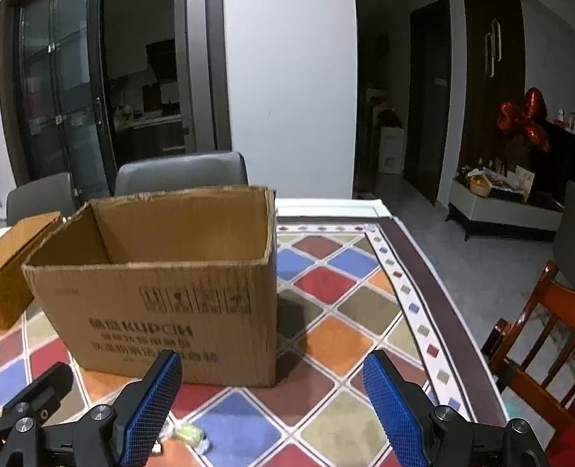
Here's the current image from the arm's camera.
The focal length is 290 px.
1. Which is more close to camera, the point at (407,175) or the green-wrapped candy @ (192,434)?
the green-wrapped candy @ (192,434)
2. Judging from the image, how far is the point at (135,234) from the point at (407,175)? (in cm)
346.3 cm
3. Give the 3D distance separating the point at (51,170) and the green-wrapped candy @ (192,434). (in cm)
204.5 cm
